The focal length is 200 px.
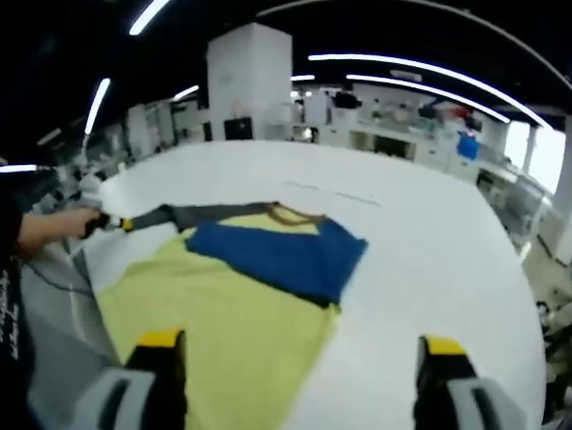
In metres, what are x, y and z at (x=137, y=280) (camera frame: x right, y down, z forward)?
(-0.272, 0.106, 0.282)

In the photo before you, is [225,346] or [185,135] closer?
[225,346]

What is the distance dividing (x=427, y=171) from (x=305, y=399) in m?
1.004

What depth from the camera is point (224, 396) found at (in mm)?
137

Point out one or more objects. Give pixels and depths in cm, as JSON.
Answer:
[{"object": "blue panel", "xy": [279, 255], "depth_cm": 32.0}, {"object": "garment", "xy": [240, 310], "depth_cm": 23.8}]

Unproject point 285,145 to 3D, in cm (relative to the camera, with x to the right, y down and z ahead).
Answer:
(-0.6, -42.1, 117.5)

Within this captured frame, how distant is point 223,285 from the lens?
275 millimetres

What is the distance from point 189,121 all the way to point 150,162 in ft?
15.412

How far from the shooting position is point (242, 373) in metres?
0.163

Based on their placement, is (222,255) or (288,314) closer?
(288,314)

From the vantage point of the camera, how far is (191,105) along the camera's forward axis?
473.4 centimetres

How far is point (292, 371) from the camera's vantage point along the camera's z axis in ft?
0.540

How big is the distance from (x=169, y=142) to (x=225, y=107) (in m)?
3.385

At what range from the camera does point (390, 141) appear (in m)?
2.839

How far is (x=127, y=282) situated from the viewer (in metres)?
0.275

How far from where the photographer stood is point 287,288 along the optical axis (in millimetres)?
265

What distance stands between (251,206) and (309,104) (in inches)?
91.08

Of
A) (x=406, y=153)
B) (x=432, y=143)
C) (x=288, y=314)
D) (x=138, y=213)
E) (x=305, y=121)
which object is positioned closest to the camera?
(x=288, y=314)
